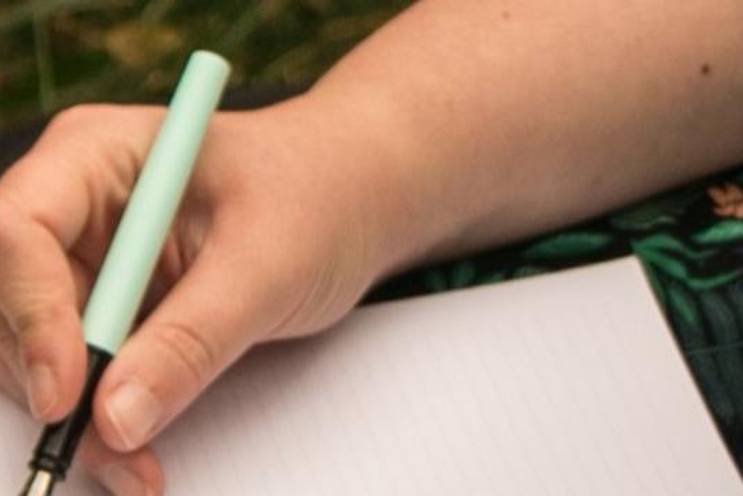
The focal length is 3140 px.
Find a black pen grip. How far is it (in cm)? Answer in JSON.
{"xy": [71, 424], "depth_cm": 66.7}
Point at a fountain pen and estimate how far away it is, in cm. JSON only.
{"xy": [127, 267], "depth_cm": 67.0}
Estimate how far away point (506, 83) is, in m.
0.713
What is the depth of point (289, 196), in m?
0.684
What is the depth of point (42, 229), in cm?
67.5
